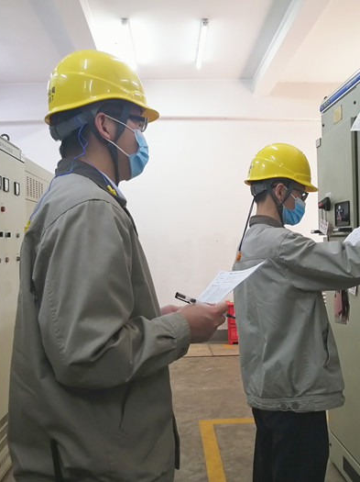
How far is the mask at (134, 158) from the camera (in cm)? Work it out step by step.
Edges: (109, 117), (139, 175)
Actual size ~ 16.7 cm
Apparent size = sqrt((139 - 109)**2 + (175 - 117)**2) = 65 px
Focal length ~ 500 px
Depth = focal length * actual size / apparent size = 500 * 16.7 / 65 = 128.5 cm
